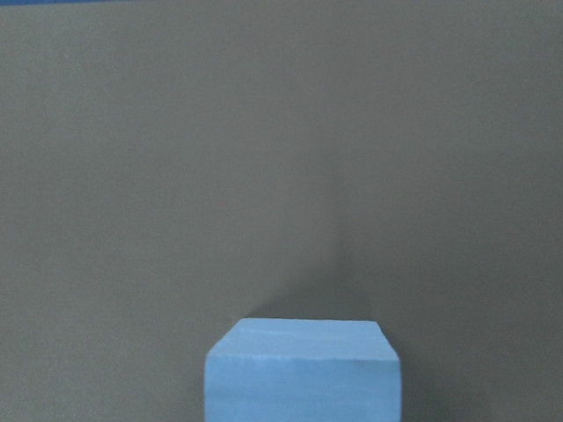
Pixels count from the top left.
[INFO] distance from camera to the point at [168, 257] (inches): 8.0
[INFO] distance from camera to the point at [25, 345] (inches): 8.2
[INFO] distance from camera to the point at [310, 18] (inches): 8.2
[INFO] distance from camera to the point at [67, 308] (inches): 8.1
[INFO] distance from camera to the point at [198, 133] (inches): 8.2
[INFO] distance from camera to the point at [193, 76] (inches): 8.3
